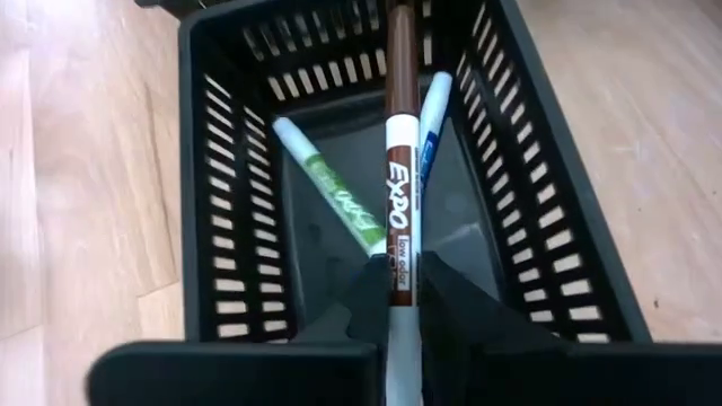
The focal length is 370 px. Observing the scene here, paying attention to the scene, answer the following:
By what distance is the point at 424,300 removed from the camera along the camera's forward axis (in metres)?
0.089

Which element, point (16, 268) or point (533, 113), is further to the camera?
point (16, 268)

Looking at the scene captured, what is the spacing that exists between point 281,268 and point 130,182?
3.71 inches

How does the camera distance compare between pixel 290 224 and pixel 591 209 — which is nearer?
pixel 591 209

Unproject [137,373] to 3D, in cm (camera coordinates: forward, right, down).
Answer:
(3.6, -2.2, 1.7)

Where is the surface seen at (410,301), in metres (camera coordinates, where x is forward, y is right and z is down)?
(0.095, 0.012, 0.025)

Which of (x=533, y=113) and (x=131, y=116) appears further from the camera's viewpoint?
(x=131, y=116)

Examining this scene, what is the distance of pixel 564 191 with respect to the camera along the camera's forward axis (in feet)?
0.323

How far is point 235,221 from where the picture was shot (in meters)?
0.127

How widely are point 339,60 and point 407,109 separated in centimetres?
6.7

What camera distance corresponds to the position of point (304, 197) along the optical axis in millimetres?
162

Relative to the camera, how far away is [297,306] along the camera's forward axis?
14.9 cm

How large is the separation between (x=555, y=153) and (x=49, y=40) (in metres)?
0.276

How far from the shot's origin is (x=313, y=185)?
0.163 metres

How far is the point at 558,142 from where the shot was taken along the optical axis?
0.099 metres

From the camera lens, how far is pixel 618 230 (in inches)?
5.53

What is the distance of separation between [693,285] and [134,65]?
0.274m
